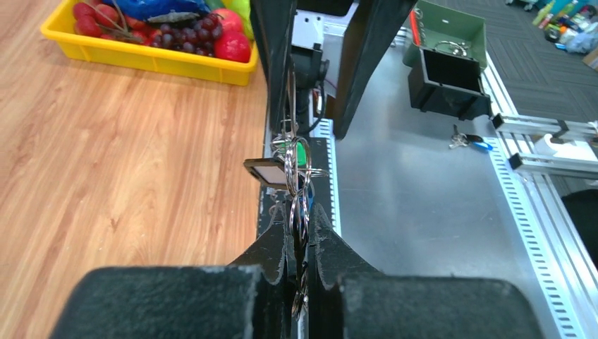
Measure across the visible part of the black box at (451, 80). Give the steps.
True span ≈ 13.6 cm
Endpoints: (444, 114), (457, 56)
Apparent span = √((457 − 444)² + (114 − 56)²) = 59 px
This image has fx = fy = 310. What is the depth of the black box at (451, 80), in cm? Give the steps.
Distance from the camera = focal length × true span / apparent span = 310 × 13.6 / 59 = 71.5 cm
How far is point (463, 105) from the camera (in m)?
0.646
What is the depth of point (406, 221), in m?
0.517
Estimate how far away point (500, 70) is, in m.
2.341
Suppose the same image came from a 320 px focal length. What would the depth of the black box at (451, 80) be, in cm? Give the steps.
Distance from the camera = focal length × true span / apparent span = 320 × 13.6 / 59 = 73.8 cm
